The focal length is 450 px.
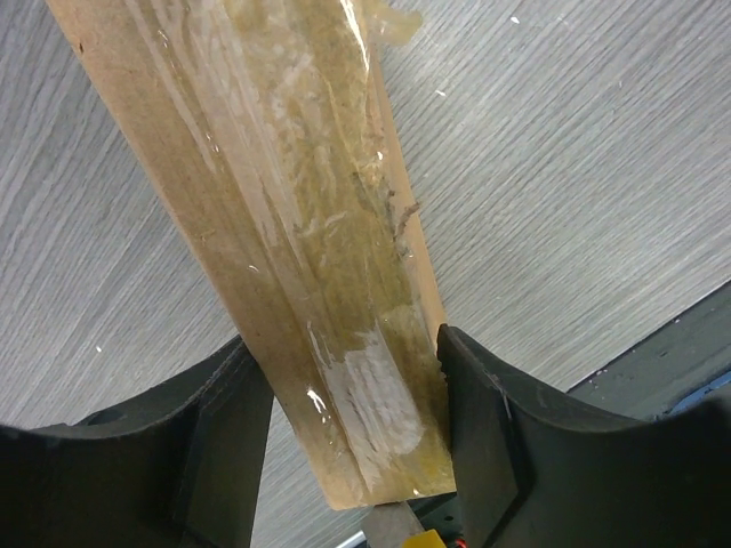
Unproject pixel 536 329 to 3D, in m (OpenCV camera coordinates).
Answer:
(0.088, 0.028, 0.233)

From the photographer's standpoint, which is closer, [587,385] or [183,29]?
[183,29]

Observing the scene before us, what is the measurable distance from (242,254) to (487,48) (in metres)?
0.120

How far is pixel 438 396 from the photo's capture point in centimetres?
12.5

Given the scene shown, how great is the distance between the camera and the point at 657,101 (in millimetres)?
175

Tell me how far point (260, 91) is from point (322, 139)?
15 millimetres

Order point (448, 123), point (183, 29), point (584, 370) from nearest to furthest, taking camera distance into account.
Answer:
point (183, 29)
point (448, 123)
point (584, 370)

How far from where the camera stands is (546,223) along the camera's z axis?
201 millimetres

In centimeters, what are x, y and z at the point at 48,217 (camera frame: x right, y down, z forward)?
(-13.4, -2.5, 18.7)

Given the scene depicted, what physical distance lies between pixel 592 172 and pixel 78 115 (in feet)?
0.677

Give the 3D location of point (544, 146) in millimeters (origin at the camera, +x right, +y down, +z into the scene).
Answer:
(73, -53, 182)

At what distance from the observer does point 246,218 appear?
10.2 centimetres

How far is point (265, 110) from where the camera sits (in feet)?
0.301

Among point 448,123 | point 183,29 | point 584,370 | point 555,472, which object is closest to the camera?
point 555,472

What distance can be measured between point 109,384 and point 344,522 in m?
0.187

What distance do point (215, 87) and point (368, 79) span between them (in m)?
0.031

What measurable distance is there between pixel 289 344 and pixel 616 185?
0.521 ft

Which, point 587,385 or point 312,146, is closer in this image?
point 312,146

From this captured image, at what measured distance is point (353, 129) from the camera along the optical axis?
3.74 inches

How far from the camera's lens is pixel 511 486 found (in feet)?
0.245

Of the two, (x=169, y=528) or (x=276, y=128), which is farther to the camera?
(x=276, y=128)

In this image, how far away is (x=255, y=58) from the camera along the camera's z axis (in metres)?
0.088

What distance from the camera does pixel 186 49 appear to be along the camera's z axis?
3.42 inches
